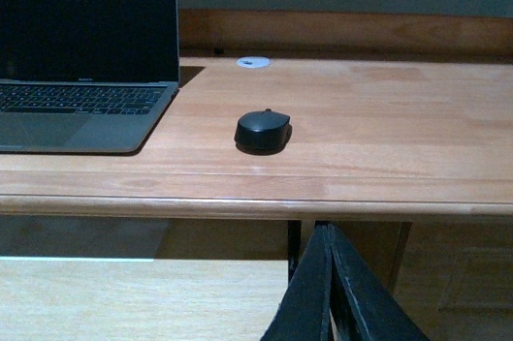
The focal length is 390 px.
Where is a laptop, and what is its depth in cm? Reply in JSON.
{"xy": [50, 88], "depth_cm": 57.9}
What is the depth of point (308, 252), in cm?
8.5
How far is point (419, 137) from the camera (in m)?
0.475
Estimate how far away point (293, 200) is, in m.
0.361
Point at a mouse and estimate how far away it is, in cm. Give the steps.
Position in the image: (264, 131)
Endpoints: (236, 131), (291, 131)
Span in pixels = 291 - 236 = 55 px
Real span ~ 6.5 cm
Distance from the camera = focal length * real span / span in pixels = 390 * 6.5 / 55 = 46.1 cm
